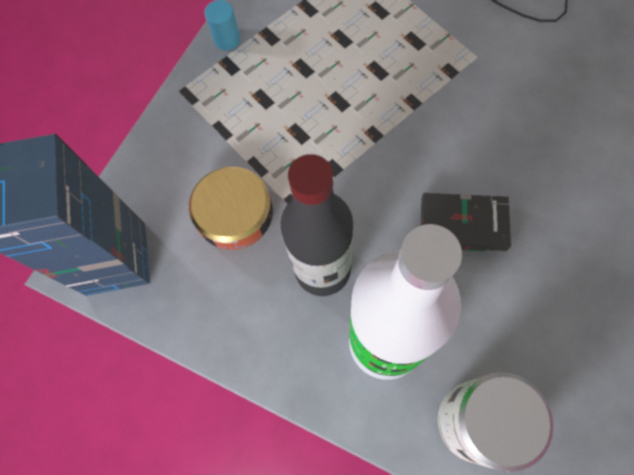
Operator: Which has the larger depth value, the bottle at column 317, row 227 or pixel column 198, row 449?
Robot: Pixel column 198, row 449
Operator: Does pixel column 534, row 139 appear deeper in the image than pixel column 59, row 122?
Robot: No
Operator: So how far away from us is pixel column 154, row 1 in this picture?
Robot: About 147.1 cm
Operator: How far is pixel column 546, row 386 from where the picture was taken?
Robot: About 53.0 cm
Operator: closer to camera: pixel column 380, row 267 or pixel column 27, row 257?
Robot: Pixel column 380, row 267
